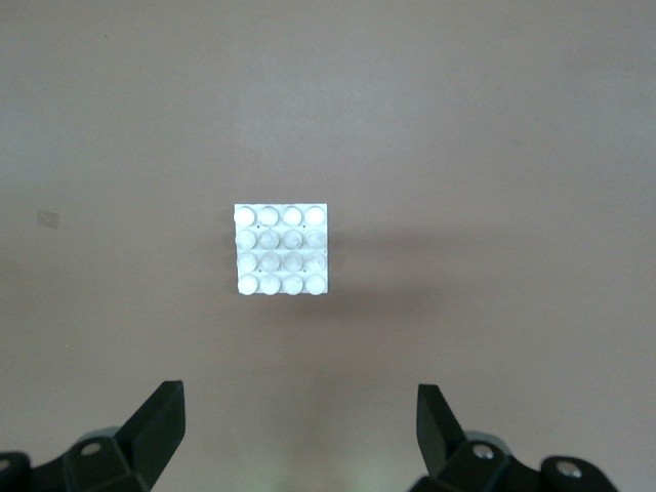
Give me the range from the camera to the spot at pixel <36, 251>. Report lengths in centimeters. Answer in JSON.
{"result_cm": 57}

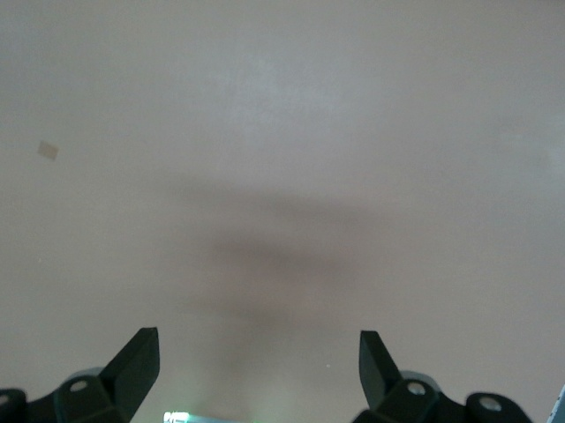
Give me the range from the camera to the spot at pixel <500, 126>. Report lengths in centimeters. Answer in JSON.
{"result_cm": 56}

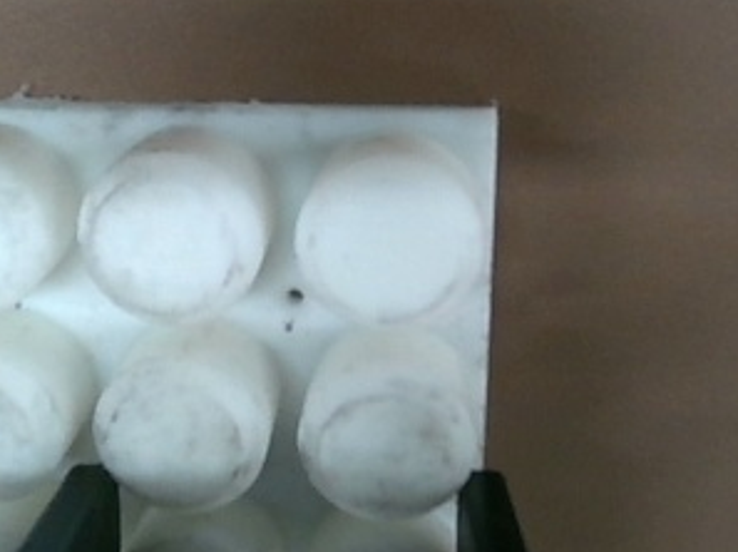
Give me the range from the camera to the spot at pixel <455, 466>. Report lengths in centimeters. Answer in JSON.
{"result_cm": 15}

